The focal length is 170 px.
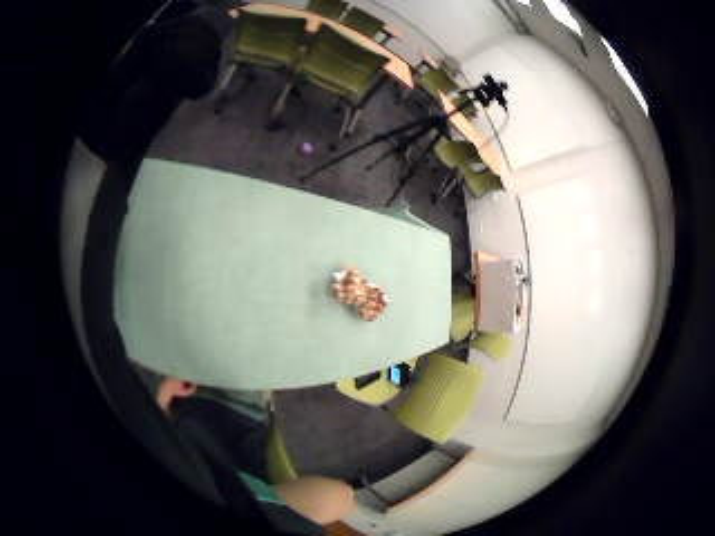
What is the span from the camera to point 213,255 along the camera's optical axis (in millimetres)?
247

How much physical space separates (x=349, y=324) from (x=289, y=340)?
0.15m

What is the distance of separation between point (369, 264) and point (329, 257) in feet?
0.38

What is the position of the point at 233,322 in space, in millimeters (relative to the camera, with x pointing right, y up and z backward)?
(-248, -125, -259)

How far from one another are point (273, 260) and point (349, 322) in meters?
0.23

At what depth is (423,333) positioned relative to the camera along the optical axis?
0.55 m

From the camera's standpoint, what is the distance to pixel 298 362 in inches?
12.78

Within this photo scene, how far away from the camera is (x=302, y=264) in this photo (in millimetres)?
355

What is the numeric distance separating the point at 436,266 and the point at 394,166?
4.532ft

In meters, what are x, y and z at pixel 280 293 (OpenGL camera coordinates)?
(-0.170, -0.074, -0.321)

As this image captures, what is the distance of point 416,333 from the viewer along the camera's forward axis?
1.736ft

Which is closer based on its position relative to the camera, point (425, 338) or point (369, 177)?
point (425, 338)

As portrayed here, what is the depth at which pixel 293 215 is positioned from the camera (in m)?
0.35

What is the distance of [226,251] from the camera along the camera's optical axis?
26.3 cm

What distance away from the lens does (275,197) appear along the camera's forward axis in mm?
327

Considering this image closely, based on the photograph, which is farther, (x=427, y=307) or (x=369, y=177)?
(x=369, y=177)

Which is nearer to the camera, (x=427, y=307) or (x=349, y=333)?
(x=349, y=333)

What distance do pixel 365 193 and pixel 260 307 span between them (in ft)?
4.17

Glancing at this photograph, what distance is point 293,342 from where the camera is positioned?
0.33 m

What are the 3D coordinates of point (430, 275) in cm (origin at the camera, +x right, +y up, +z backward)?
(24.4, -6.5, -58.6)

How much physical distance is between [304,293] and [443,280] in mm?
533

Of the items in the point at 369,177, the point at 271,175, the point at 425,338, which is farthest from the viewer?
the point at 369,177

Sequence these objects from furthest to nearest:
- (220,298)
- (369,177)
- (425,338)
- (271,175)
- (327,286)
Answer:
(369,177) > (271,175) > (425,338) > (327,286) > (220,298)
